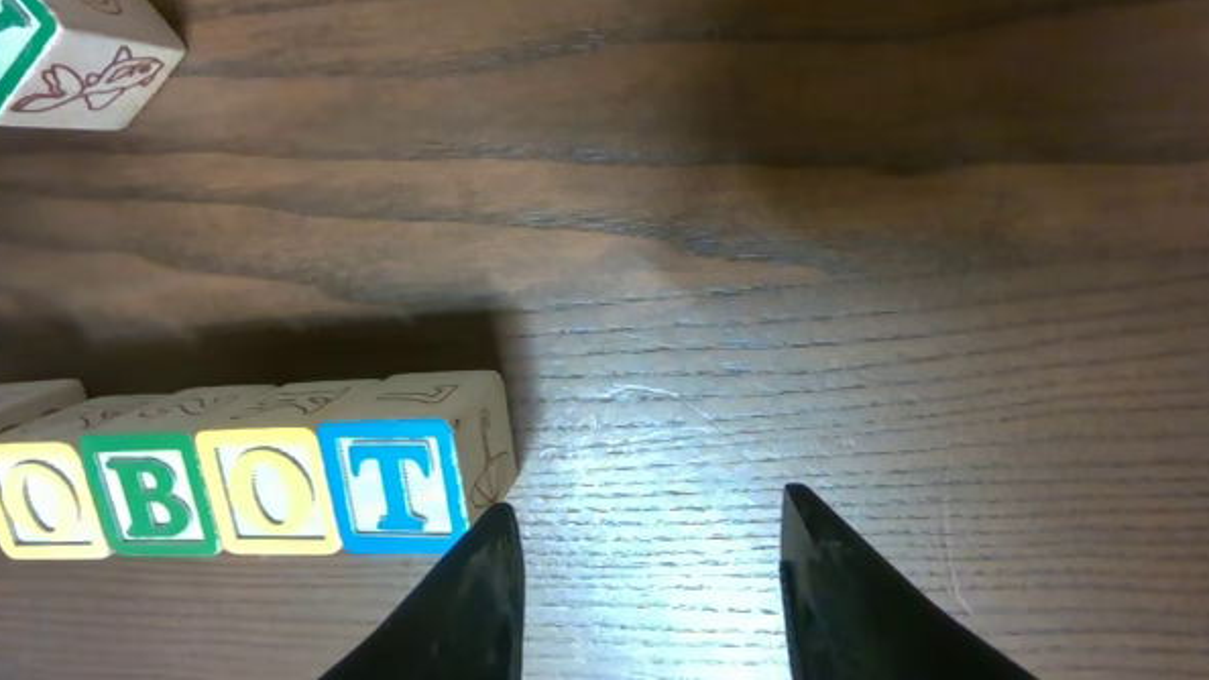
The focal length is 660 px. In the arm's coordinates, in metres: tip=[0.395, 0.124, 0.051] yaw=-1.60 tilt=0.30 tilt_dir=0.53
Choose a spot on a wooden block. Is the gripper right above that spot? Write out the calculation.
Wooden block: at (82, 45)
Spot straight below the gripper: (673, 417)
Gap right in the picture ≈ -0.115 m
Gap up in the picture ≈ 0.080 m
Picture right, in the arm's axes = (cos(yaw), sin(yaw)) = (cos(-1.60), sin(-1.60)) = (-0.029, -1.000)
Picture up, in the arm's axes = (-sin(yaw), cos(yaw)) = (1.000, -0.029)
Move = gap right × picture right + gap up × picture up = -0.115 × (-0.029, -1.000) + 0.080 × (1.000, -0.029) = (0.083, 0.113) m
New position = tip + move = (0.395, 0.124) + (0.083, 0.113) = (0.478, 0.237) m
Length of the move = √(0.083² + 0.113²) = 0.140 m
Lined up (within 0.02 m)? 0.140 ≥ 0.02, so no
